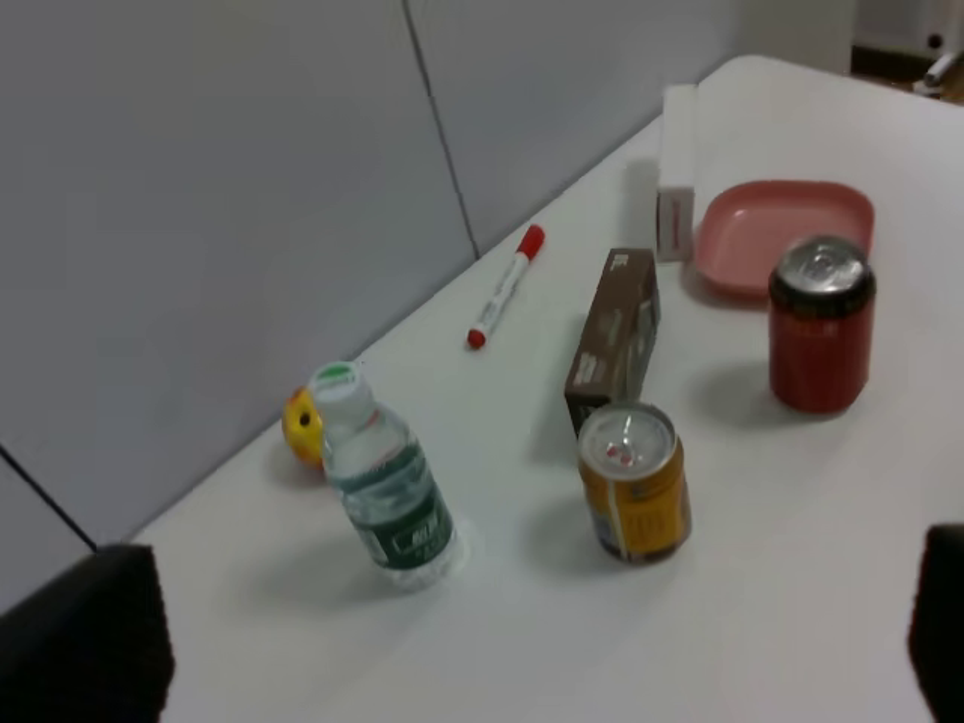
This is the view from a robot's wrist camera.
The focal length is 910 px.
Physically, the can at (x=630, y=448) is about 0.088 m in length.
The can at (x=630, y=448) is roughly 0.050 m across.
The can at (x=630, y=448) sits 0.454 m from the camera.
